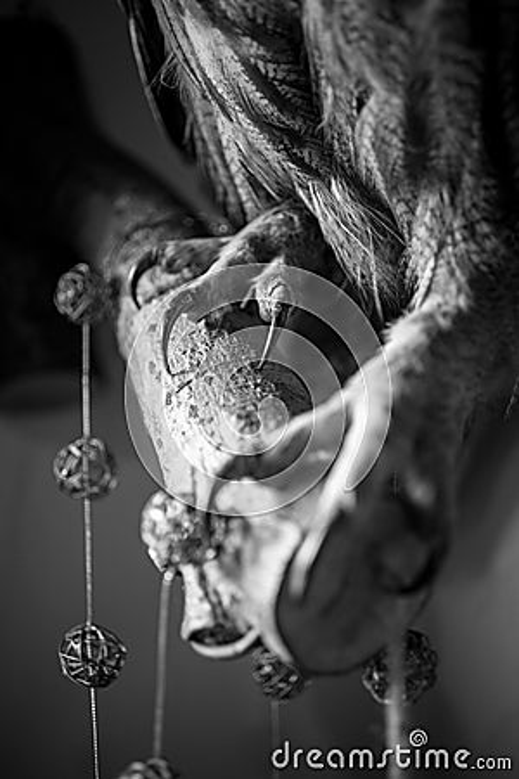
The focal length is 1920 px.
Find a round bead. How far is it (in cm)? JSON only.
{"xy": [179, 532], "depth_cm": 54.0}
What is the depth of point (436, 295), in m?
0.545
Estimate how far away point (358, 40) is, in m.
0.518
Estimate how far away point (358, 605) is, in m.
0.513
